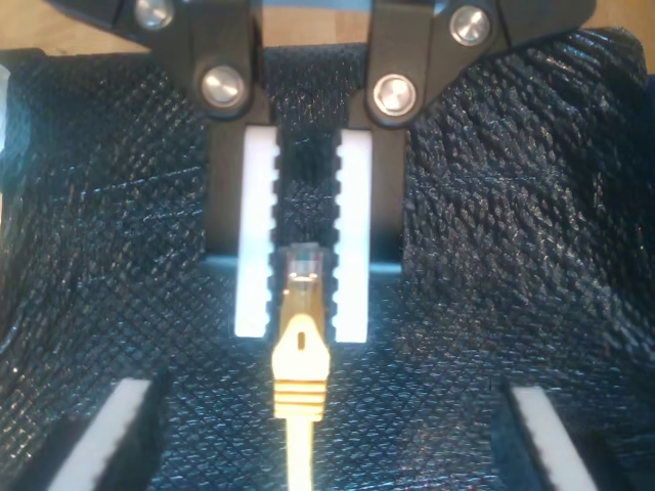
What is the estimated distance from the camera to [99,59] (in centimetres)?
51.3

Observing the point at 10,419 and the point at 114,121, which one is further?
the point at 114,121

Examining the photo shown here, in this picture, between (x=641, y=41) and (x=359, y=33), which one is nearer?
(x=641, y=41)

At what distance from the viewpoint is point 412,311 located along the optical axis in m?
0.466

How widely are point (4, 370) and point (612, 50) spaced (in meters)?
0.534

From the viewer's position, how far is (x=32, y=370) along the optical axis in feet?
1.521

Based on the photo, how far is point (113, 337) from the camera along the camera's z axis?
1.533 ft

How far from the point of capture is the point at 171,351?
463 millimetres

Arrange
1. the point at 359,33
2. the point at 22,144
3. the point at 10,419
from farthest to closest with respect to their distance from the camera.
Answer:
the point at 359,33
the point at 22,144
the point at 10,419

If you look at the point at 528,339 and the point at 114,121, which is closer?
the point at 528,339

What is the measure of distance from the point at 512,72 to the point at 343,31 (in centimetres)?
20.1

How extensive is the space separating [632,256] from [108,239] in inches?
15.66

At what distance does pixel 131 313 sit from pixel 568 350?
325mm

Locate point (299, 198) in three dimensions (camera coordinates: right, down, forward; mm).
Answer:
(-28, -34, 484)

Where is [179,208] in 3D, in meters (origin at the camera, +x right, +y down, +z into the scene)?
(-0.120, -0.027, 0.483)

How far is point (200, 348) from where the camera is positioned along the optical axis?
1.519 ft

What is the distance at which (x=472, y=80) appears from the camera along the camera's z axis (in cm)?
50.2

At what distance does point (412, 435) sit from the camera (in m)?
0.446

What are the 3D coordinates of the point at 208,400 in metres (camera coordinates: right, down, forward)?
(-0.092, 0.114, 0.454)

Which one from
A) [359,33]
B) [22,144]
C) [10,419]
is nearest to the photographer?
[10,419]

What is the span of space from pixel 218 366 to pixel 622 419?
293mm

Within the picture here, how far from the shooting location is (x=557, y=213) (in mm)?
479

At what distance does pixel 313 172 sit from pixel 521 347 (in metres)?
0.204
